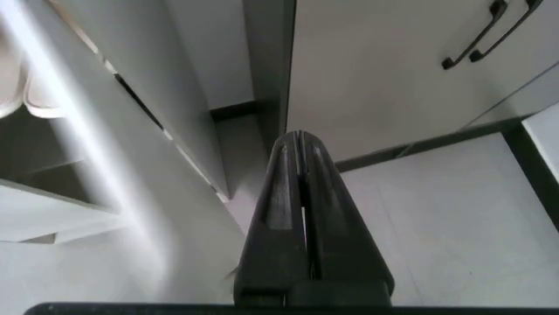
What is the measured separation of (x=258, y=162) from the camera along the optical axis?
1.013m

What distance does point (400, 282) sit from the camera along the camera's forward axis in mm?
905
